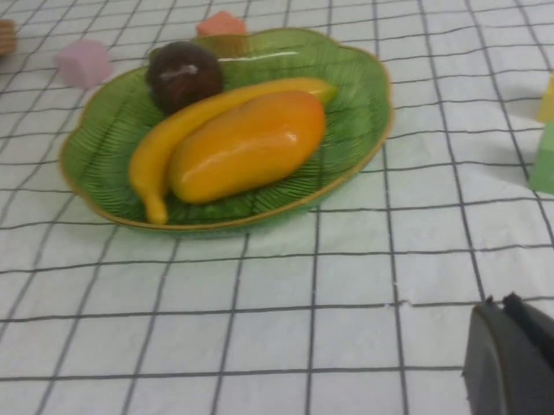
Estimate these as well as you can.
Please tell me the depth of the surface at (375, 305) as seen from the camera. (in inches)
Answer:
It's about 11.6in away.
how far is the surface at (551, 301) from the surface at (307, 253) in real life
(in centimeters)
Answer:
Looks like 14.2cm.
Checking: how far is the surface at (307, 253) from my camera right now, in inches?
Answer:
That's 13.1in.
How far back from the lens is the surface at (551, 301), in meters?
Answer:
I'd estimate 0.281m.
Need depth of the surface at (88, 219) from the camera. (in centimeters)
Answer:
Depth: 38.9cm.
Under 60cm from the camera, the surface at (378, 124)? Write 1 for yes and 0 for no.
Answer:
1
